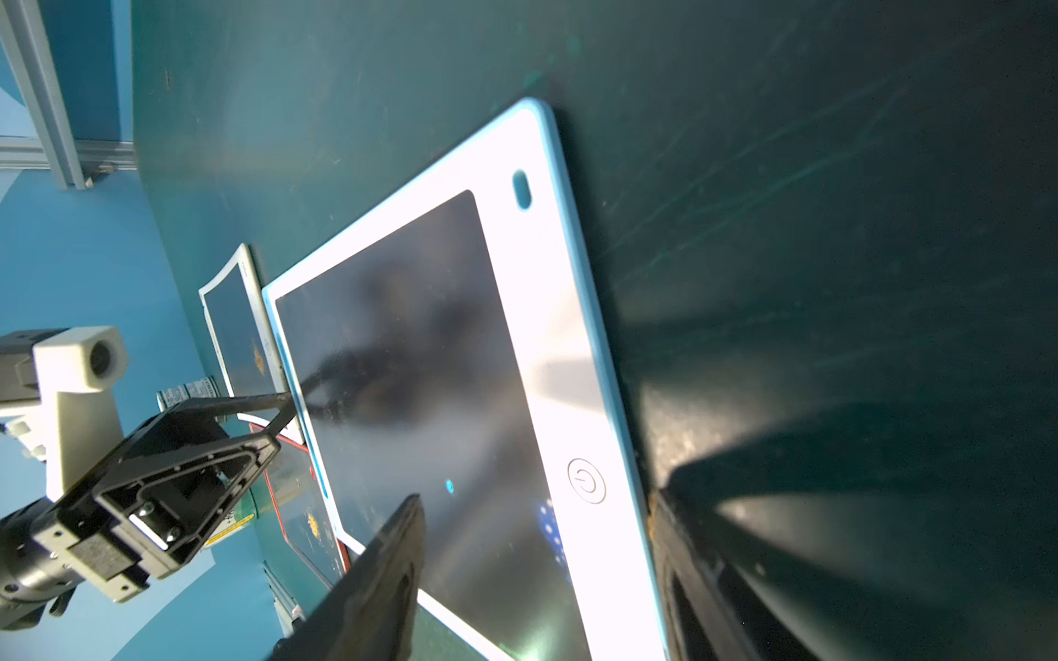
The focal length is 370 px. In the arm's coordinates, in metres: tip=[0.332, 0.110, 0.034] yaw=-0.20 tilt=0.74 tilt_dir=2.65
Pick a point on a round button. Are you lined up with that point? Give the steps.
Round button: at (586, 480)
Where the gripper would land, going straight down: (574, 483)
Error right in the image: about 0.003 m
Error up in the image: about 0.004 m
Image right, in the arm's axes = (cos(yaw), sin(yaw)) = (cos(-0.20), sin(-0.20)) = (0.980, -0.199)
Image up, in the arm's axes = (-sin(yaw), cos(yaw)) = (0.199, 0.980)
Move = error right * image right + error up * image up = 0.003 * (0.980, -0.199) + 0.004 * (0.199, 0.980) = (0.004, 0.003) m
Target = tip + move = (0.332, 0.110) + (0.004, 0.003) = (0.336, 0.113) m
Distance to move = sqrt(0.004^2 + 0.003^2) = 0.005 m
Lined up (within 0.02 m)? 0.005 < 0.02, so yes
